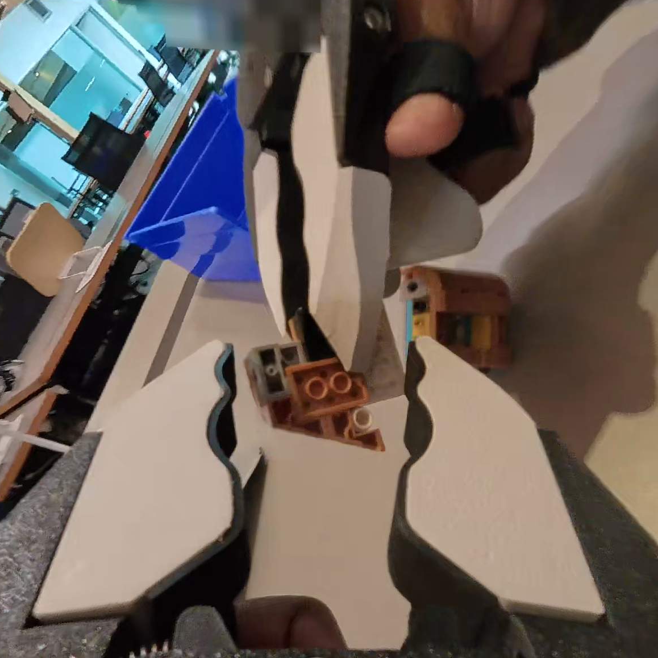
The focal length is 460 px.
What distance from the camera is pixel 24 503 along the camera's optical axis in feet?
0.239

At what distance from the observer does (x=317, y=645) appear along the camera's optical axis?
0.327 ft

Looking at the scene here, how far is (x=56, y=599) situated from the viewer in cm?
5.8

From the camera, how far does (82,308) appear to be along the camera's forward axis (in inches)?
67.62

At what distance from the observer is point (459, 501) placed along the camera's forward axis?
0.243ft

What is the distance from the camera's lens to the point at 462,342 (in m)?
0.209

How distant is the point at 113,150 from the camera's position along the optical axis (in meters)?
3.110

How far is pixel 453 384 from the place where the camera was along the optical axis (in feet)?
0.343

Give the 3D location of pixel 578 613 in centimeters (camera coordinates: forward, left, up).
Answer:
(5.7, -3.3, -3.8)

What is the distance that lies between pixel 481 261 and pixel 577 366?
0.092 metres

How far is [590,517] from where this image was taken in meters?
0.072

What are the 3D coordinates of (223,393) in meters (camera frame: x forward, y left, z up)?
(0.102, 0.024, -0.015)

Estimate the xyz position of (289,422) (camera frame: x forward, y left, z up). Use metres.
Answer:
(0.128, 0.012, -0.028)

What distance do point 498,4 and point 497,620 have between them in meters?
0.175
